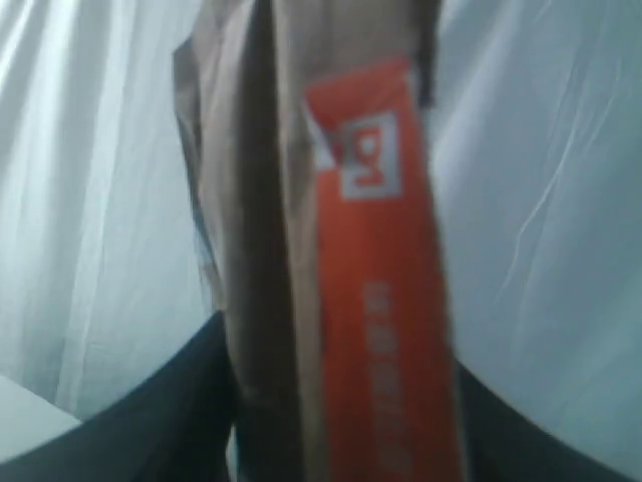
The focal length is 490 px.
Which has more distance from the camera: the point at (54, 31) or the point at (158, 456)? -> the point at (54, 31)
Length of the straight line joining the point at (103, 195) and the point at (54, 31)? -> 34.4 cm
Tell me how far into the scene the point at (76, 431) sits, measured from the camera. -> 6.7 cm
Please tell me whether the point at (517, 342) or the point at (173, 308) is farther from the camera. -> the point at (173, 308)
